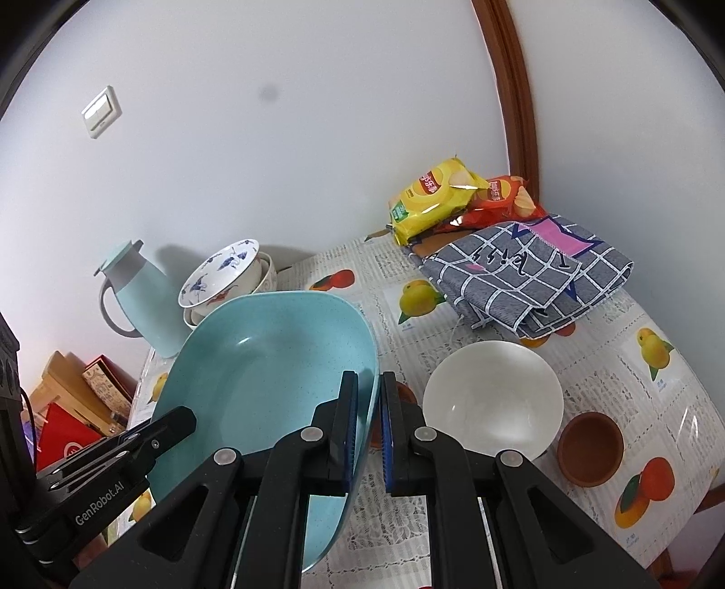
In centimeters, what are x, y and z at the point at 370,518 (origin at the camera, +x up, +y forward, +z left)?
(-19.5, 20.6, -0.2)

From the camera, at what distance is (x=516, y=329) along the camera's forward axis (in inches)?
10.39

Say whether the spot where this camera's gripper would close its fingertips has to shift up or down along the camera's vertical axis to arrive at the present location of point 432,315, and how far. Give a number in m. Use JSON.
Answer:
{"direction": "up", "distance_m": 0.028}

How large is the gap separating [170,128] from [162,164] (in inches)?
2.86

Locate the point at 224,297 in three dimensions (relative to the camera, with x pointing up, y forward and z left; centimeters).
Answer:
(1.7, 38.9, 22.1)

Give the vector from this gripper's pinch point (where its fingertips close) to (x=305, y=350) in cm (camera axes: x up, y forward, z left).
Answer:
(1.2, 2.9, 3.8)

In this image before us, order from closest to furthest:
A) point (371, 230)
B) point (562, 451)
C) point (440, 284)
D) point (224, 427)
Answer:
point (224, 427) < point (562, 451) < point (440, 284) < point (371, 230)

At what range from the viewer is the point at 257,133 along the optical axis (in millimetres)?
406

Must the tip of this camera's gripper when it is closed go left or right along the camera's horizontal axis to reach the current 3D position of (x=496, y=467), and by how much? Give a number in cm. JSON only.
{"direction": "right", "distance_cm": 3.5}

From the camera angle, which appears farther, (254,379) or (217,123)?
(217,123)

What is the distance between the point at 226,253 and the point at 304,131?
282 mm

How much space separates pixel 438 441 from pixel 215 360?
0.157 metres

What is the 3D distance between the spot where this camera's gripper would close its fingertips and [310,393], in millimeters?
37

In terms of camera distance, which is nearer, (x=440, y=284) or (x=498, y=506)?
(x=498, y=506)

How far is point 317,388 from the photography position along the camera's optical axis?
144mm

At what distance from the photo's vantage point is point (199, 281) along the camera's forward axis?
1.569 ft

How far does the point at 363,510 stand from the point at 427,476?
209mm

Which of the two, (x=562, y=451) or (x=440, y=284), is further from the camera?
(x=440, y=284)

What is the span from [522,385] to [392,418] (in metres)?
0.201

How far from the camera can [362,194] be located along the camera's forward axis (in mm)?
529

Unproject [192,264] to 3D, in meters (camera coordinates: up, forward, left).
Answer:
(0.096, 0.517, 0.382)

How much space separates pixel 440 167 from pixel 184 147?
0.475 meters

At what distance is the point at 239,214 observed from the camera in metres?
0.487

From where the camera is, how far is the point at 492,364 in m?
0.245

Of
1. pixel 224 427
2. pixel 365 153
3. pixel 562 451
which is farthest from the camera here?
pixel 365 153

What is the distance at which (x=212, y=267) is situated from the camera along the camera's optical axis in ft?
1.631

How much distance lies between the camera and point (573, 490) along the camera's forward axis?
6.34 inches
